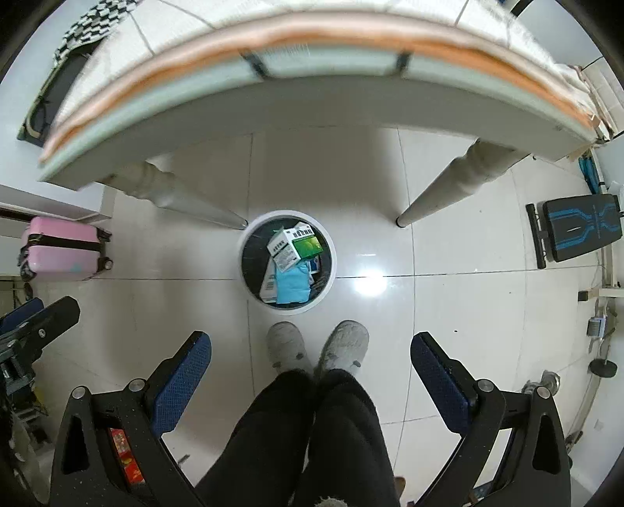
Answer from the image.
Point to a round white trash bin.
(330, 273)
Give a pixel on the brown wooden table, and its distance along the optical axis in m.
I don't see a brown wooden table.
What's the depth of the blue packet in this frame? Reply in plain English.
The blue packet appears at a camera distance of 0.569 m.
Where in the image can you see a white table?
(312, 101)
